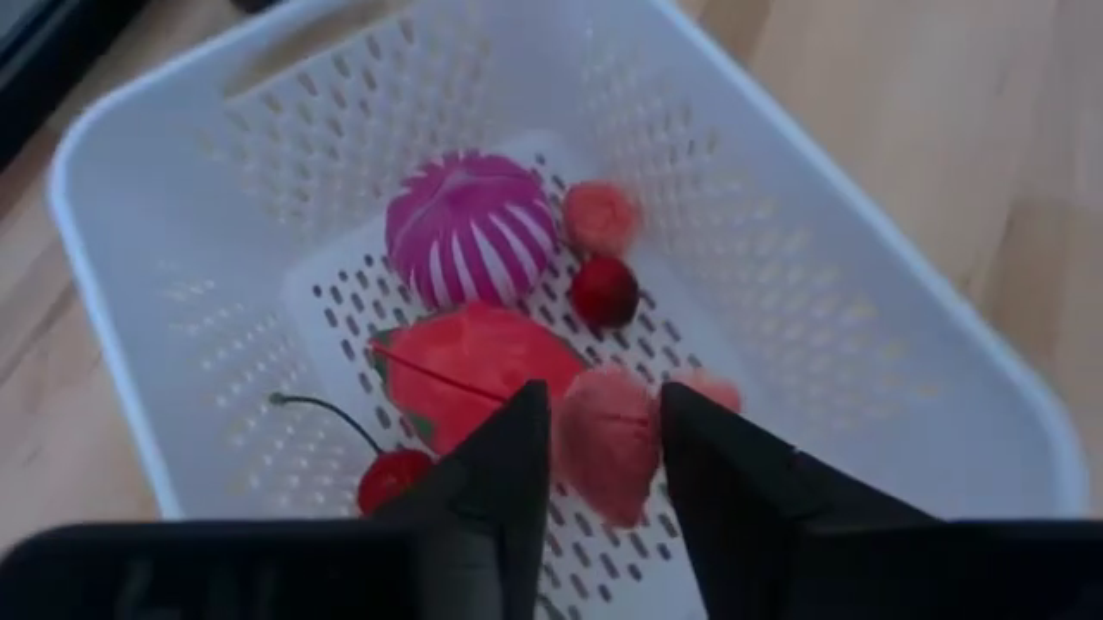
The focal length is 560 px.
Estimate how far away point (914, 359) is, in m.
0.119
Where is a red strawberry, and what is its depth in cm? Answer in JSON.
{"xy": [474, 365], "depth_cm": 14.4}
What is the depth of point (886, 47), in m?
0.231
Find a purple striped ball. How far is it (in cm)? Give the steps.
Pixel: (469, 228)
Opposite edges: (386, 235), (555, 222)
Size in pixels = sqrt((555 - 386)**2 + (235 - 222)**2) = 169 px
True size ~ 5.2 cm
Distance from the camera = focal length * true size / size in pixels = 560 * 5.2 / 169 = 17.2 cm
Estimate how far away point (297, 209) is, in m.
0.190
